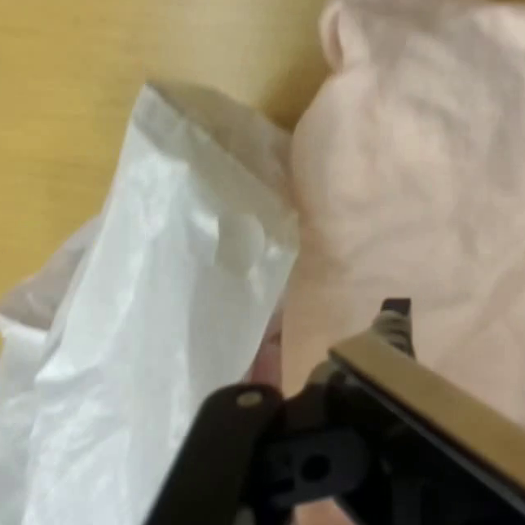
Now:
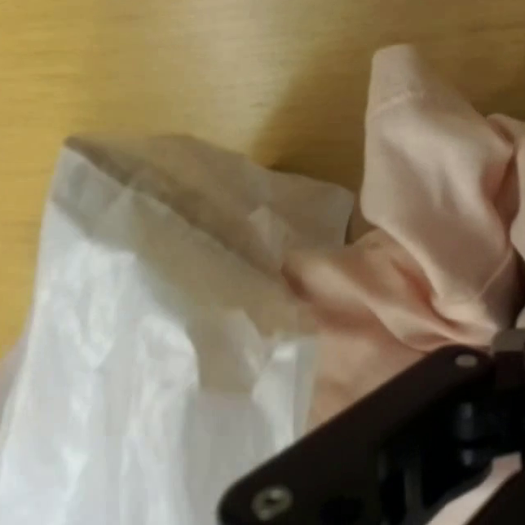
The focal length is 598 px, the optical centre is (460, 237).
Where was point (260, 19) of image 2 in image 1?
[288, 22]
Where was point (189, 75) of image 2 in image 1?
[223, 57]
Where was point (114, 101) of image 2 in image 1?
[155, 70]
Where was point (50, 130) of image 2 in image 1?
[94, 87]
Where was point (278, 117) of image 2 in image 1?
[291, 99]
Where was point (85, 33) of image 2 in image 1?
[141, 13]
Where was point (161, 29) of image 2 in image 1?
[206, 19]
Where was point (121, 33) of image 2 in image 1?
[172, 17]
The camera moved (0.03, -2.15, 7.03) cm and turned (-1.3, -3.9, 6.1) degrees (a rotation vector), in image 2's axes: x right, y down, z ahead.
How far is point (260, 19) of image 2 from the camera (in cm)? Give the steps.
Match in image 1: (288, 22)
Lens distortion: small
With the camera's turn undone = (288, 22) rotated by (1.3, 3.9, -6.1) degrees = (308, 28)
Disparity in x = 308 - 260 = 48 px
Pixels from centre = 308 - 460 = -152 px
Depth = (focal length * move right - pixels from centre * move ahead) / disparity = (598 * 0.03 - (-152) * 7.03) / 48 = (17.94 - (-1068.56)) / 48 = 1086.5 / 48 = 22.6 cm
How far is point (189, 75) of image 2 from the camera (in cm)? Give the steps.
Match in image 1: (223, 57)
Lens distortion: small
With the camera's turn undone = (223, 57) rotated by (1.3, 3.9, -6.1) degrees = (250, 71)
Disparity in x = 250 - 189 = 61 px
Pixels from centre = 250 - 460 = -210 px
Depth = (focal length * move right - pixels from centre * move ahead) / disparity = (598 * 0.03 - (-210) * 7.03) / 61 = (17.94 - (-1476.3)) / 61 = 1494.24 / 61 = 24.5 cm
